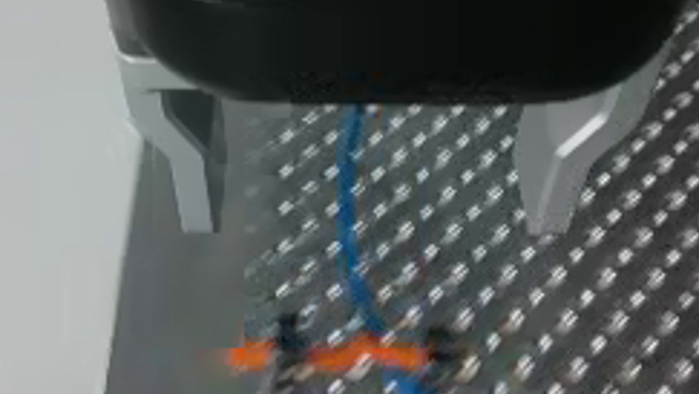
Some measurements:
Pixel (x=378, y=173) lies at roughly three hundred eighty-three millimetres from the camera.
Pixel (x=96, y=349) lies at roughly three hundred twenty-five millimetres from the camera.
Pixel (x=478, y=245) lies at roughly three hundred sixty-three millimetres from the camera.
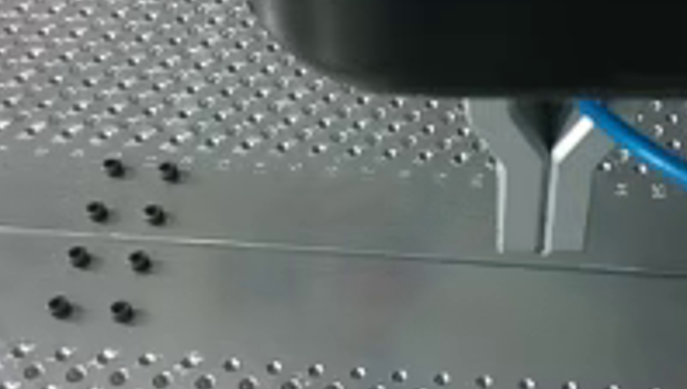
Pixel (x=60, y=279) lies at roughly five hundred forty-seven millimetres from the camera.
Pixel (x=130, y=286) lies at roughly five hundred forty-two millimetres from the camera.
Pixel (x=279, y=189) lies at roughly five hundred seventy-six millimetres from the camera.
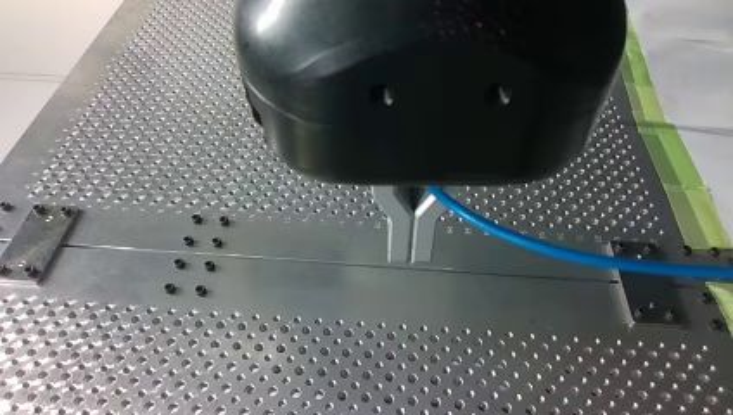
Pixel (x=16, y=47) lies at roughly seven hundred eighty-nine millimetres from the camera.
Pixel (x=218, y=336) lies at roughly four hundred eighty-four millimetres from the camera.
Pixel (x=509, y=194) lies at roughly six hundred thirteen millimetres from the camera.
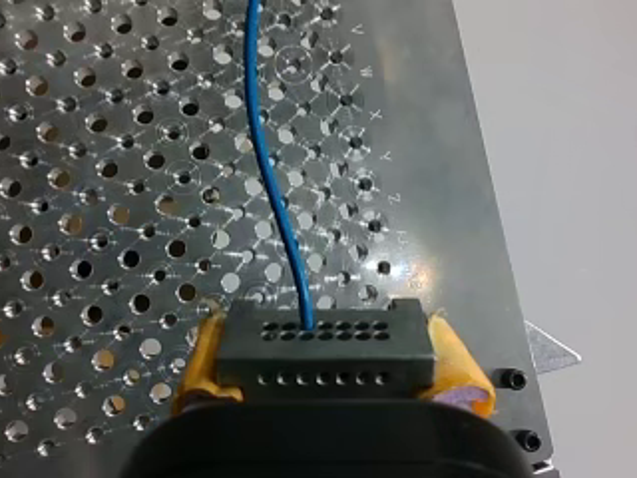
Pixel (x=385, y=94) lies at roughly two hundred eighty-two millimetres from the camera.
Pixel (x=20, y=50) lies at roughly two hundred fifty-six millimetres from the camera.
Pixel (x=273, y=160) lies at roughly two hundred seventy-five millimetres from the camera.
